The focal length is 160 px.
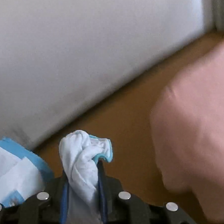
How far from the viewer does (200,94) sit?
380 millimetres

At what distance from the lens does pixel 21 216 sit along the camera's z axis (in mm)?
49

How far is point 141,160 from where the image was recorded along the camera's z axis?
76.3 centimetres

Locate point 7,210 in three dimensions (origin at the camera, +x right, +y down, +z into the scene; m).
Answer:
(-0.052, 0.051, 0.053)

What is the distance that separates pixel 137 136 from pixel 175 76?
1.913 ft

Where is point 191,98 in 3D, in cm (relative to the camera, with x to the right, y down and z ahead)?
(21.7, -4.0, 37.8)

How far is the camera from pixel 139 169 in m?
0.732

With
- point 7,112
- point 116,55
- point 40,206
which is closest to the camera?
point 40,206

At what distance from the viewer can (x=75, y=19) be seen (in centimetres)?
58.7

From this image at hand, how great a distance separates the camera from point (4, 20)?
0.395 m

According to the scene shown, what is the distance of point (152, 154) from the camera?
2.526ft

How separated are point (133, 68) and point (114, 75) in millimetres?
161

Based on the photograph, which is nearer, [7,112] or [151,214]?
[151,214]

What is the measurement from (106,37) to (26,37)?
1.320 ft

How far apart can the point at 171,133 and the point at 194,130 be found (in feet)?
0.209

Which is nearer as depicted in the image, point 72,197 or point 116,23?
point 72,197

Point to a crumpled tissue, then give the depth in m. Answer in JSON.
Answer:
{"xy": [82, 163], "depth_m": 0.096}

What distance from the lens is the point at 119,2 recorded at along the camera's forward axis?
65.7 cm
